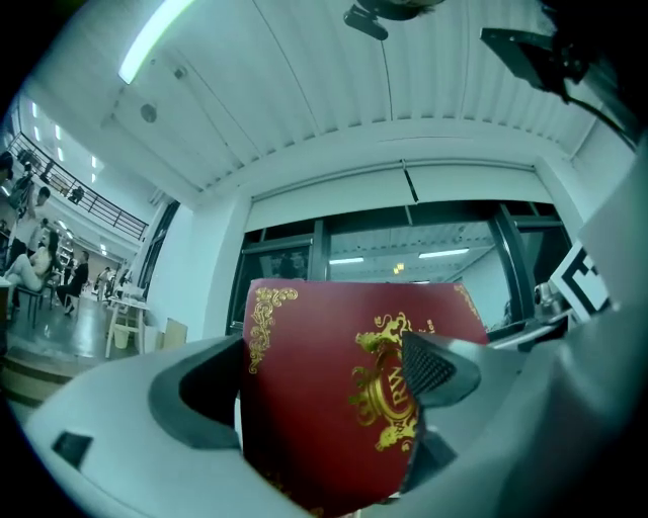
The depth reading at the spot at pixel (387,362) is 0.3 feet.
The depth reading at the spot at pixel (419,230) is 8.0 feet.
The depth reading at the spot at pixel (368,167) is 4.1 feet.
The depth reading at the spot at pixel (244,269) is 5.0 feet.
